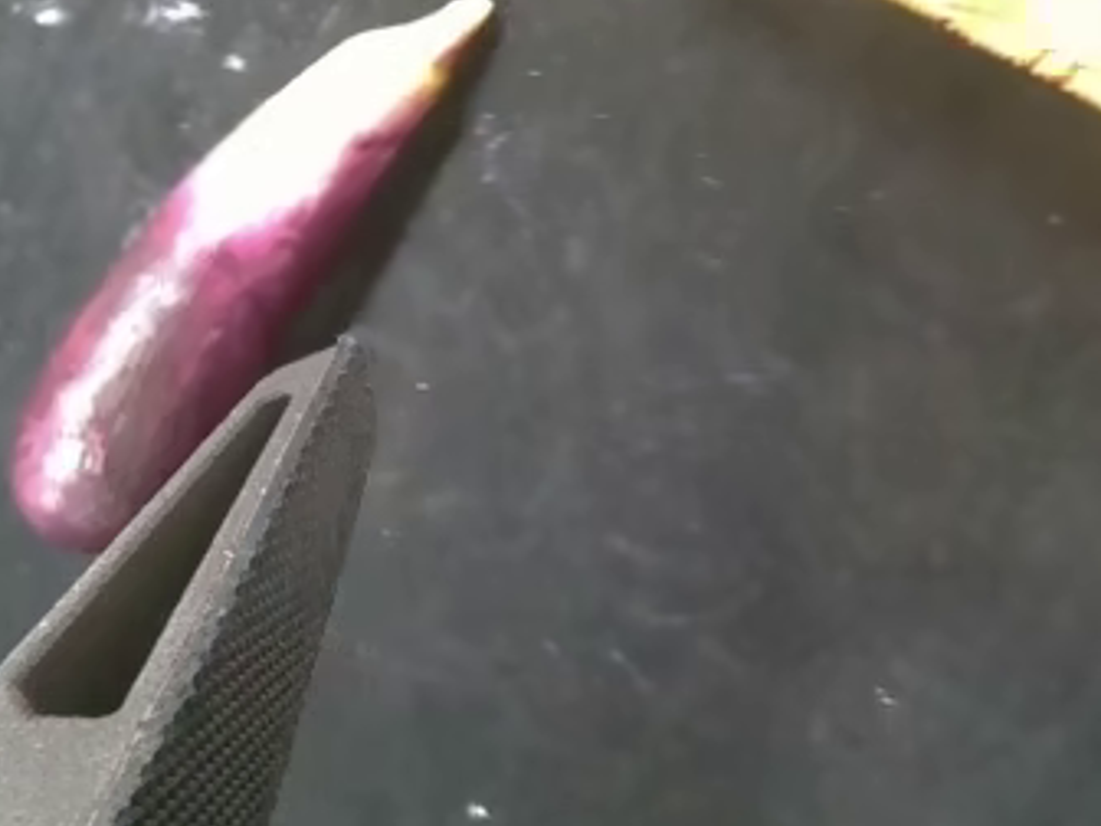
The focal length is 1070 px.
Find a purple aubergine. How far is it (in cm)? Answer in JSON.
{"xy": [155, 365], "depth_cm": 25.7}
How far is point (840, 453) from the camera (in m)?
0.253
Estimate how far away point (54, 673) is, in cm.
8.4
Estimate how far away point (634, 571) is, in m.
0.263
